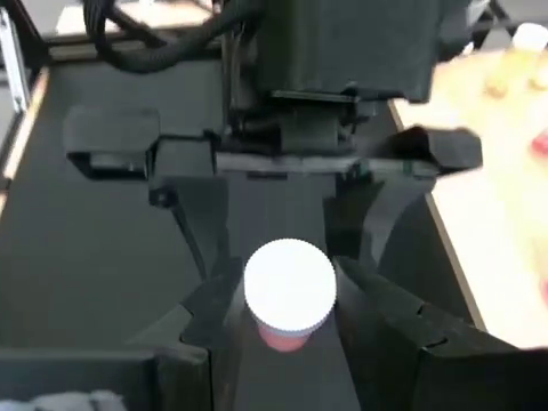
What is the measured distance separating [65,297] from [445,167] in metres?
0.424

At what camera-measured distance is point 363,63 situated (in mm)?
114

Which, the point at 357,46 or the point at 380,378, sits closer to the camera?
the point at 380,378

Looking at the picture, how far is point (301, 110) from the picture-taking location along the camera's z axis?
15.6 centimetres

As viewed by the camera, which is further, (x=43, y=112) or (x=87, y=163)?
(x=43, y=112)

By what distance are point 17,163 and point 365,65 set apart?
22.74 inches

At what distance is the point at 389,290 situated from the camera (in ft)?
0.269

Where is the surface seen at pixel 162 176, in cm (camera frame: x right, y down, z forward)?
(-4.3, -1.1, 14.1)

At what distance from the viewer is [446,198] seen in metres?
0.326

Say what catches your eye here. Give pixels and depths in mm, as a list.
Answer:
- pink white-capped bottle (285,296): 103 mm

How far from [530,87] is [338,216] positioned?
1.100ft

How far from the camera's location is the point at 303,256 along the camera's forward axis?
10.9 centimetres

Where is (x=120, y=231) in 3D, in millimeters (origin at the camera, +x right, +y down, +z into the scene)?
(-199, 33, 466)

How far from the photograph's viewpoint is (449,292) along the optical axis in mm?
434

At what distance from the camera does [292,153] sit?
0.564 ft

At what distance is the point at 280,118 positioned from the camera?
158 millimetres

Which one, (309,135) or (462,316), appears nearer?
(309,135)

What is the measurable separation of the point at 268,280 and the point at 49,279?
0.427m
